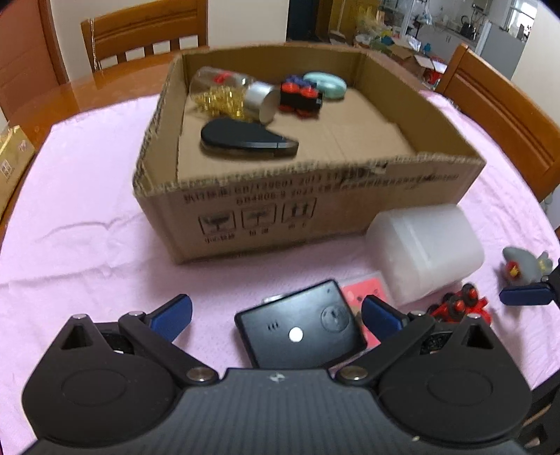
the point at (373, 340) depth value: 149mm
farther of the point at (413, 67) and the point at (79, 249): the point at (413, 67)
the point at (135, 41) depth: 517mm
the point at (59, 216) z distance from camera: 188mm
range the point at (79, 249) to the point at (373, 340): 236mm
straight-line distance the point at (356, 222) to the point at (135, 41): 804mm
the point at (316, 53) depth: 282mm
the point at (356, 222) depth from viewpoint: 181mm
